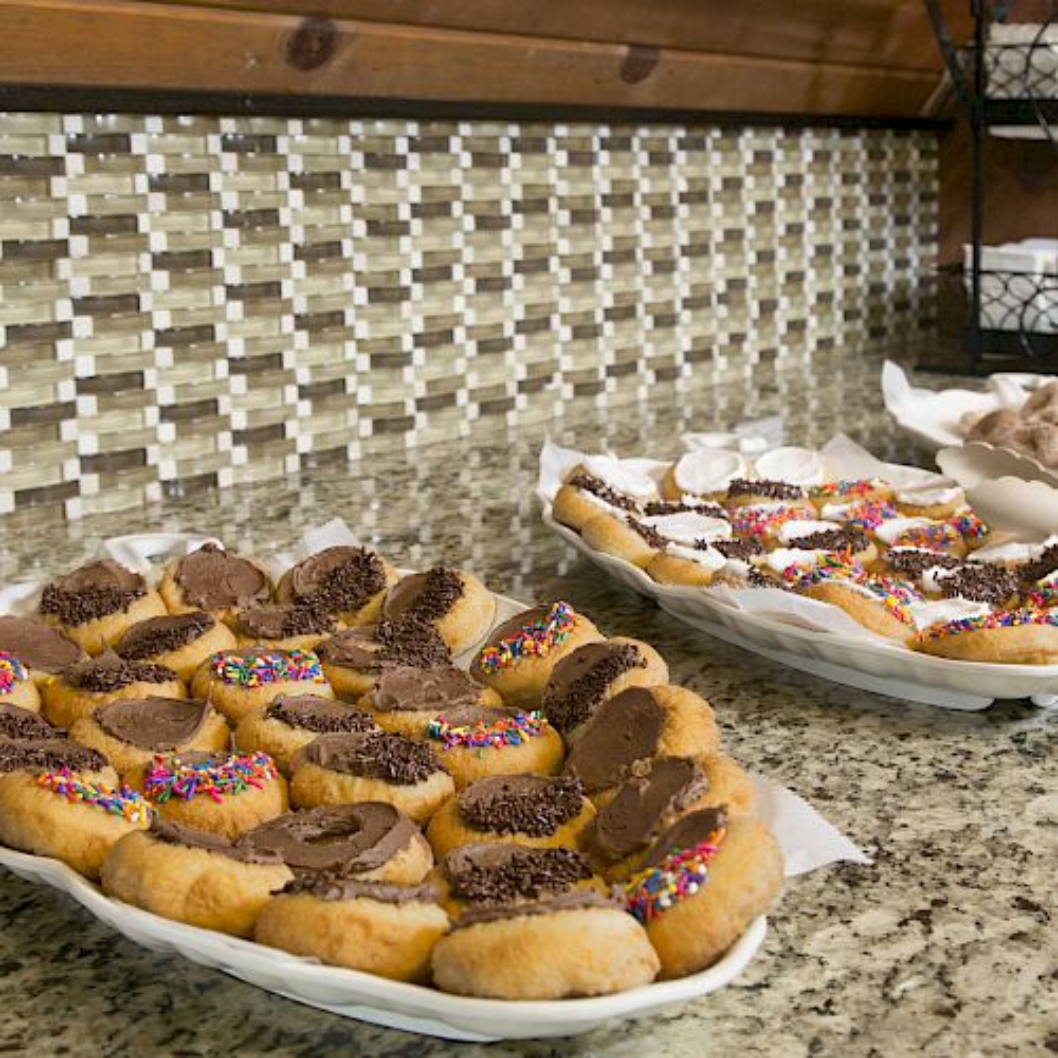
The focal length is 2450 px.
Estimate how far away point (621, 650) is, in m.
1.169
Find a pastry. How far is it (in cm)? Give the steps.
Pixel: (193, 877)
Endpoints: (104, 862), (282, 887)
Apparent size = sqrt((282 - 104)^2 + (887 - 862)^2) = 180 px
Physical size: about 6.9 cm
Distance from the camera = focal length * physical size / apparent size = 2450 * 6.9 / 180 = 93.9 cm
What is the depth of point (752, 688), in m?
1.332
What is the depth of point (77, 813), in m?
0.993
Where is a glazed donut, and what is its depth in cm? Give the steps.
Pixel: (536, 927)
Endpoints: (451, 902), (657, 961)
Apparent size = sqrt((657 - 451)^2 + (961 - 902)^2) = 214 px
Physical size: about 7.7 cm
Distance from the camera = focal length * physical size / apparent size = 2450 * 7.7 / 214 = 88.2 cm
